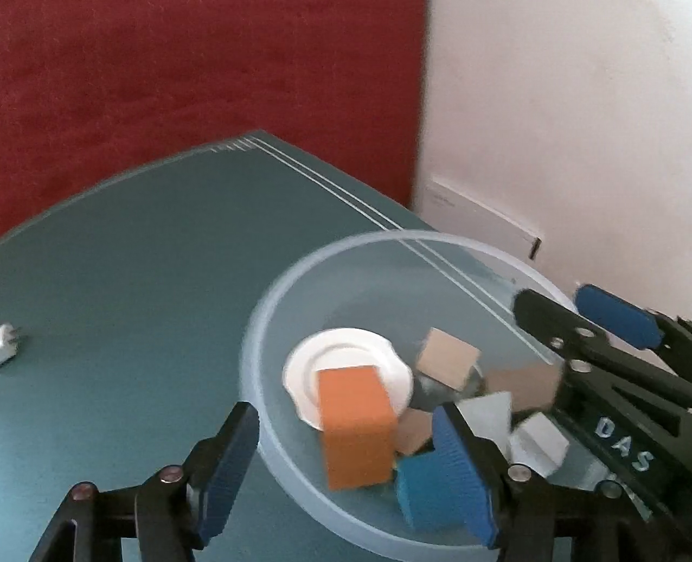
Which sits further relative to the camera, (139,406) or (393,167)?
(393,167)

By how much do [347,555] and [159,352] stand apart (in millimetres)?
165

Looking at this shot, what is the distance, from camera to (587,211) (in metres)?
0.593

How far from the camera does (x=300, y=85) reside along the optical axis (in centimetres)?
55.9

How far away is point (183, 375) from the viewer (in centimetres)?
17.8

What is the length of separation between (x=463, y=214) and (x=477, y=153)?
187mm

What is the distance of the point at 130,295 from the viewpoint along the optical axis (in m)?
0.232

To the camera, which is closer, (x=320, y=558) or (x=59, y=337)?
(x=320, y=558)

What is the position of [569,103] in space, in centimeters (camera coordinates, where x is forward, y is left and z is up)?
(52.7, -47.5, 39.3)

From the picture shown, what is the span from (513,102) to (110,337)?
0.859 metres

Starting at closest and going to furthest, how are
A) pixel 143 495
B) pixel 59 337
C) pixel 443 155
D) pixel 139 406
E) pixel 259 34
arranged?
pixel 143 495
pixel 139 406
pixel 59 337
pixel 259 34
pixel 443 155

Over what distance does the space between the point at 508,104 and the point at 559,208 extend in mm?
273

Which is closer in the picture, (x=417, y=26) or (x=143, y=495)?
(x=143, y=495)

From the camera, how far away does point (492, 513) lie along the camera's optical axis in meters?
0.057

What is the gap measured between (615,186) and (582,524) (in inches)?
29.00

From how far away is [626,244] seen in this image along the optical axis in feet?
1.748

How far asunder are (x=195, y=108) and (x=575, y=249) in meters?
0.837

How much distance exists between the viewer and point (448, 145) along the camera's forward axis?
33.91 inches

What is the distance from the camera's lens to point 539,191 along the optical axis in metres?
0.683

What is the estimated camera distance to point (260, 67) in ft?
1.631

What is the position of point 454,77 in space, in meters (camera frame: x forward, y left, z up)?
(0.739, -0.285, 0.546)

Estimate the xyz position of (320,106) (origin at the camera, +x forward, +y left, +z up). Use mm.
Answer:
(607, 50, 353)

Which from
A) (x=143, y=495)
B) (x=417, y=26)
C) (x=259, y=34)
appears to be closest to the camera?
(x=143, y=495)
